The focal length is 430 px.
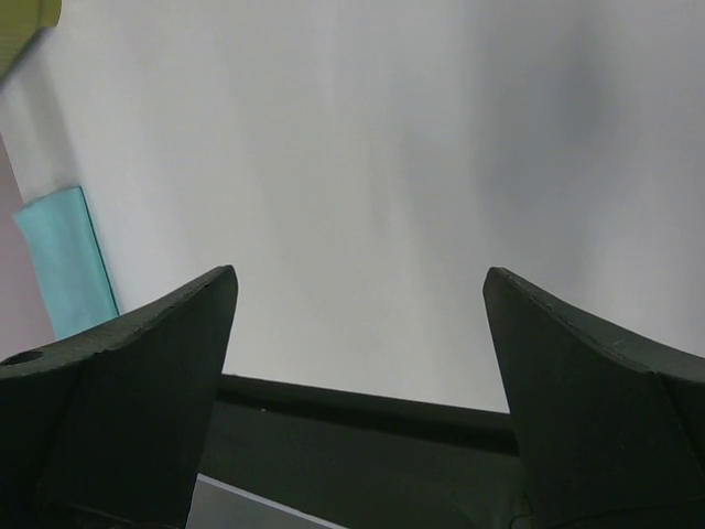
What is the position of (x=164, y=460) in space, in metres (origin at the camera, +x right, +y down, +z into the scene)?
(-0.044, 0.044, 0.097)

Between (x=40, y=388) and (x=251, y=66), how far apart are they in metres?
0.36

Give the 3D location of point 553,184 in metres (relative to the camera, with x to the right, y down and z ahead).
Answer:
(0.117, -0.050, 0.257)

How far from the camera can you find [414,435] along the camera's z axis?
0.35 metres

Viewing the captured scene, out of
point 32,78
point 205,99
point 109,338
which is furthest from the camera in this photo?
point 32,78

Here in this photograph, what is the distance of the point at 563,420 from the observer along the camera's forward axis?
90 millimetres

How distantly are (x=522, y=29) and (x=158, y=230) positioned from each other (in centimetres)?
41.0

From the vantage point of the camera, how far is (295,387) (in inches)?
16.24

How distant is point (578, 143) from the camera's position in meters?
0.24

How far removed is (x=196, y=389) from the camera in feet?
0.37

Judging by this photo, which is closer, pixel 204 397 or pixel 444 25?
pixel 204 397

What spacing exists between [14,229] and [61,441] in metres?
0.86

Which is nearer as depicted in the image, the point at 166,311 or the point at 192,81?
the point at 166,311

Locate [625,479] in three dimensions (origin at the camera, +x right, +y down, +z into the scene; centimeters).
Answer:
(4.4, 3.5, 7.0)

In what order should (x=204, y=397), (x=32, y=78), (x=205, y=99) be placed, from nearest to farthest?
(x=204, y=397) < (x=205, y=99) < (x=32, y=78)

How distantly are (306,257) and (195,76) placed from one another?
20.5cm

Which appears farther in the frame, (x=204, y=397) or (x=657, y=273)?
(x=657, y=273)

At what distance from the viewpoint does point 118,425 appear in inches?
3.15

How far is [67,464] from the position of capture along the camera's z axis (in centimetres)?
6.8

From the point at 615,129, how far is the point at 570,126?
0.02m

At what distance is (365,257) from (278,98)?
0.493 feet

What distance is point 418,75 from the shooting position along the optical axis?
28.8cm

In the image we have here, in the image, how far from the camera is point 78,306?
24.43 inches
